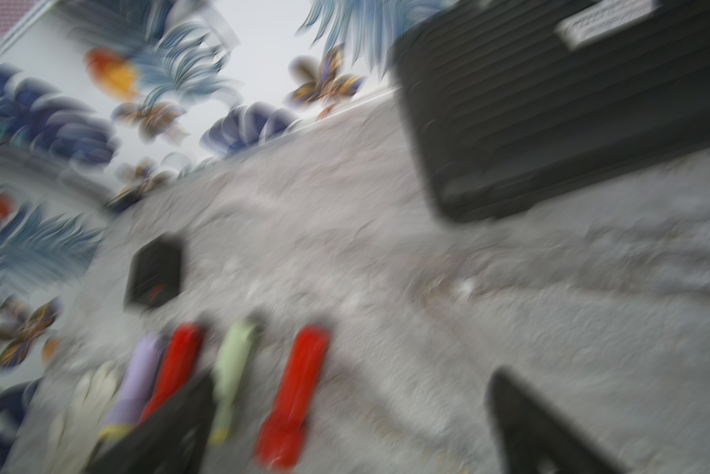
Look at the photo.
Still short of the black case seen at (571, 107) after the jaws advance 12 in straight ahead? no
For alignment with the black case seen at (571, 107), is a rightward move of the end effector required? yes
